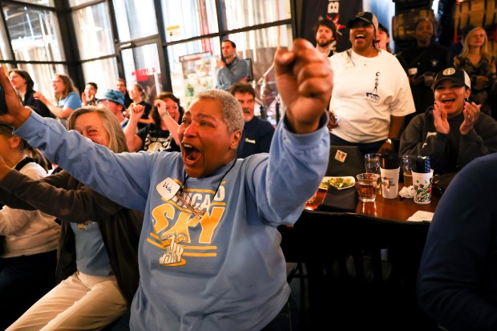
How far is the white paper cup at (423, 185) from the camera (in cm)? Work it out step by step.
Opposite edges: (422, 173), (422, 204)
Physical size: about 15.7 cm
Size in the image = 204 - 173 = 31 px
Focal length: about 340 px
Distance = focal length * physical size / size in the image = 340 * 15.7 / 31 = 172.2 cm
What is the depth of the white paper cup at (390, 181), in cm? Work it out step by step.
Opposite edges: (390, 169), (390, 199)
Physical size: about 16.1 cm
Size in the image = 199 - 169 = 30 px
Distance = focal length * physical size / size in the image = 340 * 16.1 / 30 = 182.5 cm
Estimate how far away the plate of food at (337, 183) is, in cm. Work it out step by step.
Opposite edges: (320, 183), (355, 183)
Physical size: about 21.6 cm
Size in the image = 355 - 320 = 35 px
Distance = focal length * physical size / size in the image = 340 * 21.6 / 35 = 209.8 cm
